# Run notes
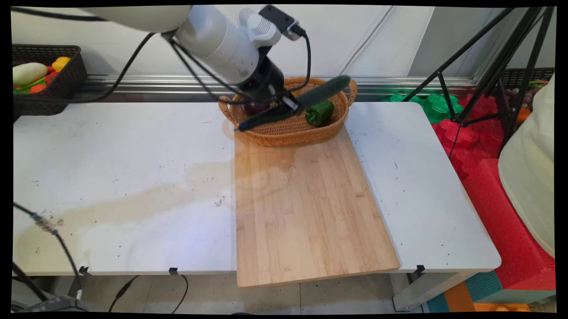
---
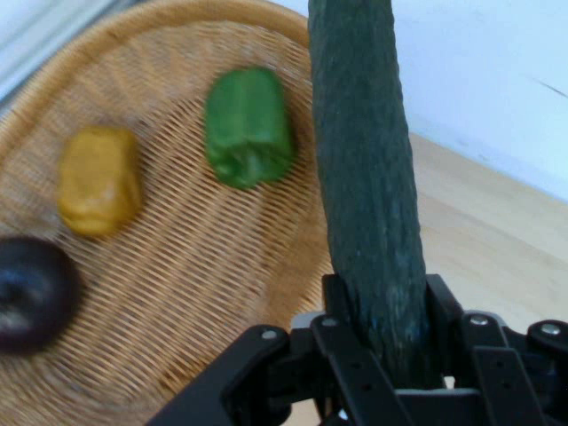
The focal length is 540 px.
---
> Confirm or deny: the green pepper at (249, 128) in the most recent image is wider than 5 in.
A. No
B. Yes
A.
